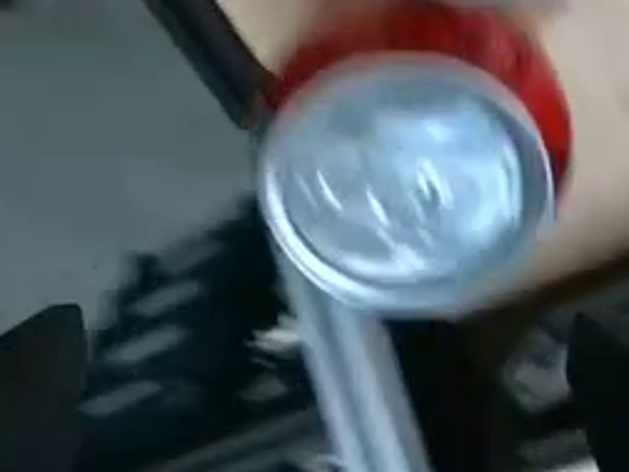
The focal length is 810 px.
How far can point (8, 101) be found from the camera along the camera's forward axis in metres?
0.846

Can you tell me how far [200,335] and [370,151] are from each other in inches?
8.58

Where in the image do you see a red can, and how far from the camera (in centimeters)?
(408, 161), 14.7 centimeters

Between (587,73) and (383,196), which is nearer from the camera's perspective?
(383,196)

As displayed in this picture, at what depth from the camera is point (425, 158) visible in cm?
14.6

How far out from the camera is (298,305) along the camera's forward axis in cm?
26.2

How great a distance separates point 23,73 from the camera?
2.719 feet

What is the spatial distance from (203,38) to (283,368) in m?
0.143

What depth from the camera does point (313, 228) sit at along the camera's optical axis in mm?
158

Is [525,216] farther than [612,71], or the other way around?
[612,71]

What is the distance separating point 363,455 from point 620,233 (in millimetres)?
124

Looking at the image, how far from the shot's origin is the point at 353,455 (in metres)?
0.247

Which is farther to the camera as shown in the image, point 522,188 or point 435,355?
point 435,355

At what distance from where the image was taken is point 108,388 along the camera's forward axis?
368 mm

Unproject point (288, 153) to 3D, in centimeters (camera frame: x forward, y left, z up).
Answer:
(15.0, 0.5, 1.5)

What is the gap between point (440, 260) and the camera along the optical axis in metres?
0.161

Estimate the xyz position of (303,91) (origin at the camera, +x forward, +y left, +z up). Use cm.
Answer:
(14.7, 0.2, 2.6)

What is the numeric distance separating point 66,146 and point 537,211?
2.568ft
